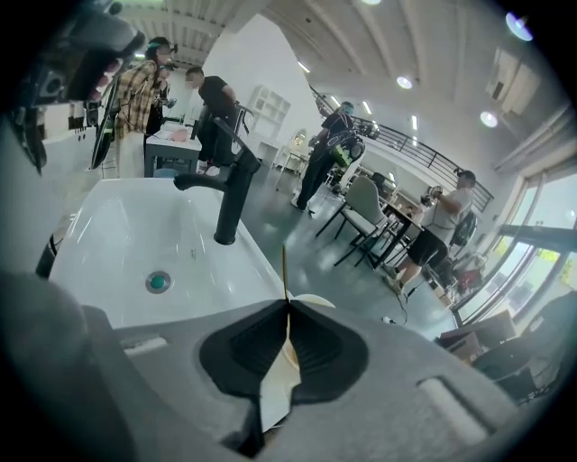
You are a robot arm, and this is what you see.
Where along the depth axis is the black faucet at (x=231, y=185), counting from the camera (cm)? Leave out the unit. 20.3
Work out which of pixel (x=314, y=282) and pixel (x=403, y=152) is closer to the camera. pixel (x=314, y=282)
Next: pixel (x=181, y=246) or pixel (x=322, y=269), which is closer to the camera? pixel (x=181, y=246)
Pixel (x=357, y=220) — depth (cm)? Leave out the unit. 123.0
How far into the scene is pixel (x=298, y=143), counting from the camera (cm)? Leave out the unit. 394.7
